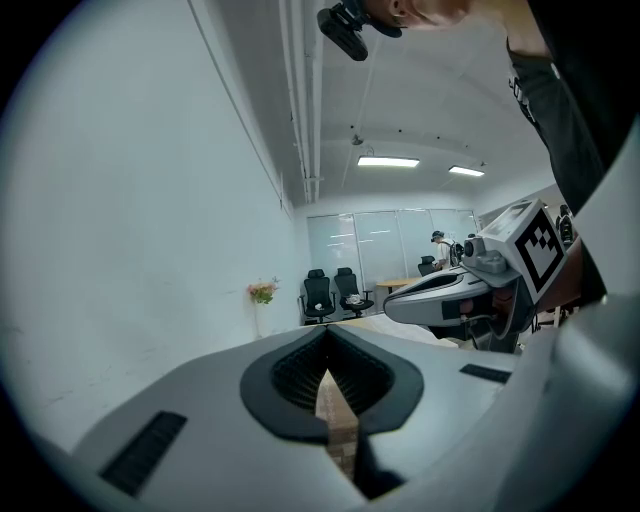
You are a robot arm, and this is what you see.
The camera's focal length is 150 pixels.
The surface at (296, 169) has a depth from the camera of 2.92 m.
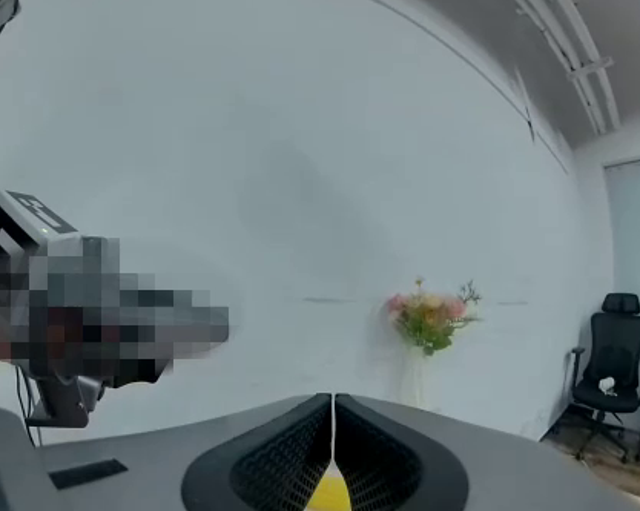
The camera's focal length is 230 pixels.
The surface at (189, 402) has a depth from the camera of 0.35 m.
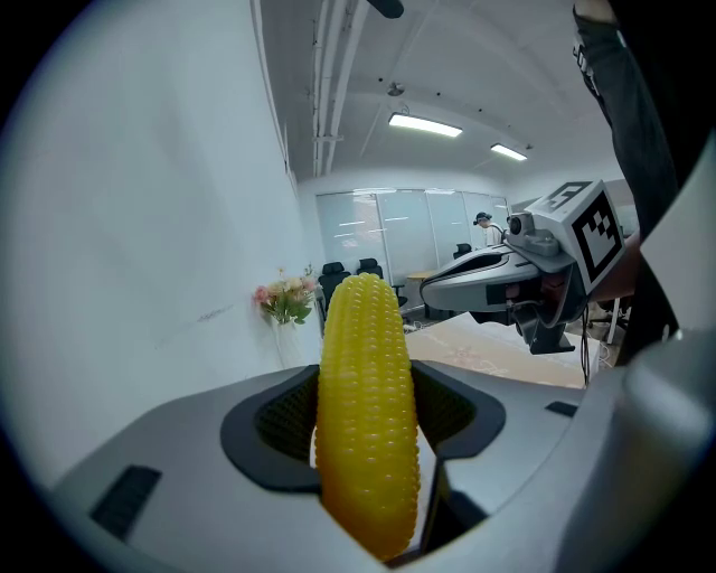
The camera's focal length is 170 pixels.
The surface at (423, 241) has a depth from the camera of 3.16 m.
